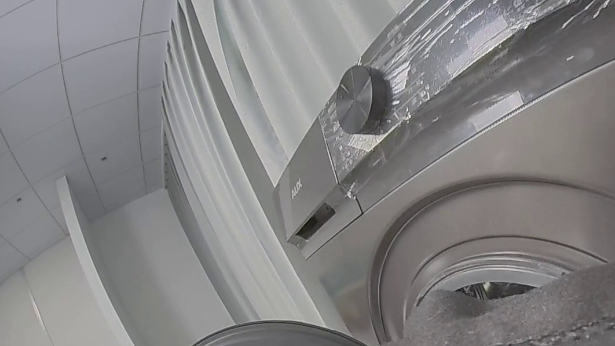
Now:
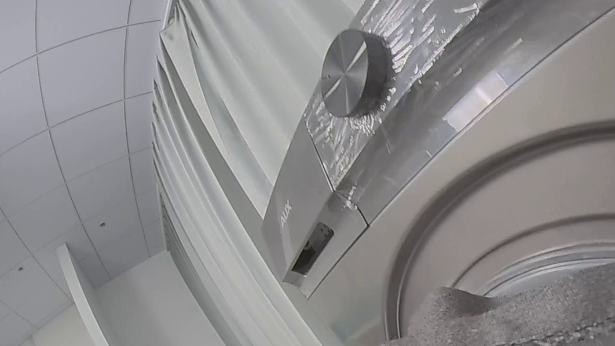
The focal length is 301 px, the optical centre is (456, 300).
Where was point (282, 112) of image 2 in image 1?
[298, 73]
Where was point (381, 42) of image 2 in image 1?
[384, 81]
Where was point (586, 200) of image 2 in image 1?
[520, 224]
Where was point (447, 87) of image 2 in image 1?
[428, 128]
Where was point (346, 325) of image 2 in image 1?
[334, 281]
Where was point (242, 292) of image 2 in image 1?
[239, 240]
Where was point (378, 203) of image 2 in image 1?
[372, 198]
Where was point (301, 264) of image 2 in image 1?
[305, 231]
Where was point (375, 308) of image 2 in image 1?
[363, 276]
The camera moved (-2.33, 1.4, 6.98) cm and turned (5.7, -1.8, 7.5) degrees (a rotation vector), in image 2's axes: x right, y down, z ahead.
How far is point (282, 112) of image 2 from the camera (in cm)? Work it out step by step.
In image 1: (298, 73)
Lens distortion: too large to triangulate
Depth by eye ≈ 85.8 cm
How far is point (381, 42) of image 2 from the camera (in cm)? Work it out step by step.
In image 1: (384, 81)
Lens distortion: too large to triangulate
Depth by eye ≈ 14.6 cm
